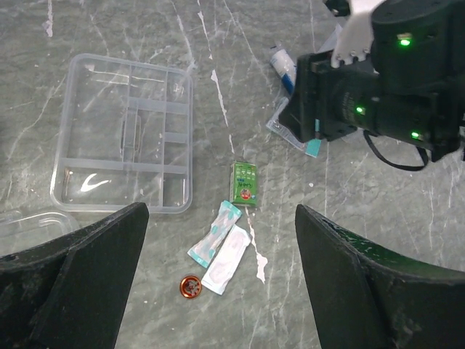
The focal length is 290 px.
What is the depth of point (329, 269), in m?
0.099
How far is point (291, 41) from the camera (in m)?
0.528
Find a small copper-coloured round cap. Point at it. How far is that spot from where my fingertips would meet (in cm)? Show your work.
Where the fingertips would meet: at (234, 212), depth ≈ 14.9 cm
Small copper-coloured round cap: at (191, 285), depth ≈ 34.1 cm
Forward = object depth - fingertip depth = 34.1 - 14.9 = 19.2 cm
Right of the fingertips ≈ -5.0 cm
Down from the fingertips ≈ 11.2 cm
Total distance = √(forward² + right² + down²) = √(19.2² + (-5.0)² + 11.2²) = 22.8 cm
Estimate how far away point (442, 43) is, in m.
0.191
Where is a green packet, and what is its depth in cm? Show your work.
Location: (243, 190)
Edge pixels: (243, 205), (244, 163)
Size in the image = √((244 - 243)² + (205 - 163)²) = 42 px
Physical size ≈ 5.9 cm
Depth = focal length · physical size / size in the image = 290 · 5.9 / 42 = 40.7 cm
